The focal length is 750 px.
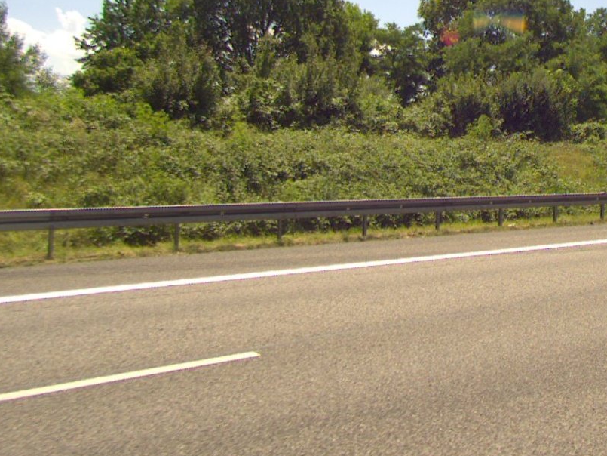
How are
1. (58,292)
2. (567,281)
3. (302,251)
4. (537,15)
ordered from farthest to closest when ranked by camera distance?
1. (537,15)
2. (302,251)
3. (58,292)
4. (567,281)

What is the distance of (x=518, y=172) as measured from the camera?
73.9 feet

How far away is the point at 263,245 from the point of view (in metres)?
13.8

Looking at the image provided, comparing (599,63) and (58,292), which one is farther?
(599,63)

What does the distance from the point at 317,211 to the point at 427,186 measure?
234 inches

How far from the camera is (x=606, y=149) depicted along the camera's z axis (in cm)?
2759

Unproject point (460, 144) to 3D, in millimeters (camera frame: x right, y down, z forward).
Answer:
(5075, -2589, 23855)

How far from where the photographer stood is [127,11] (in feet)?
158

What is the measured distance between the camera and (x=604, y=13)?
60.6 metres

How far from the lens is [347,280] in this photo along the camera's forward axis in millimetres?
9513

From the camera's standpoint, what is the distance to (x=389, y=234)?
1525 centimetres

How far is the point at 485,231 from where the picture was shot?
15632mm

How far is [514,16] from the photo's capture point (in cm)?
5344

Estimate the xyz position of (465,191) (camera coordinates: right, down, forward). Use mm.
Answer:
(4514, -955, 20585)

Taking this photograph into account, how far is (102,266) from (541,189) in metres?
14.7

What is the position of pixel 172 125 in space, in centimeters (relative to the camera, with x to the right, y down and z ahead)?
(-363, -283, 2234)

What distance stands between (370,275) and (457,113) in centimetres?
2156

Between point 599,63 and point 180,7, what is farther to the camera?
point 599,63

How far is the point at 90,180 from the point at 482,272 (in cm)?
976

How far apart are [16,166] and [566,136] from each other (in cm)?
2432

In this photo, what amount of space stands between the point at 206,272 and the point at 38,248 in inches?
190

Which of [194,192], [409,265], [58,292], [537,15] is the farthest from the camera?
[537,15]

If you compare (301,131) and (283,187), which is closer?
(283,187)
